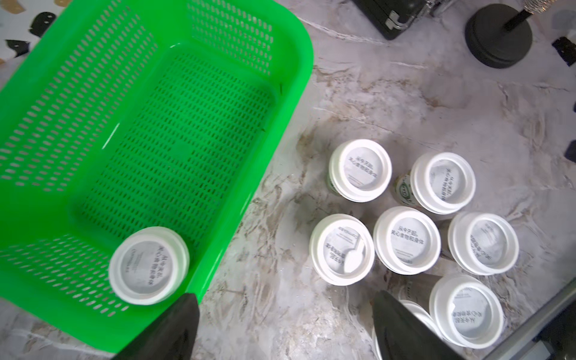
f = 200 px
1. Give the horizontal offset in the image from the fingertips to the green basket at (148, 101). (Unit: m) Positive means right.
-0.203
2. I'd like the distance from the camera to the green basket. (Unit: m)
0.302
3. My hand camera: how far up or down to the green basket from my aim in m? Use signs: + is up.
0.059
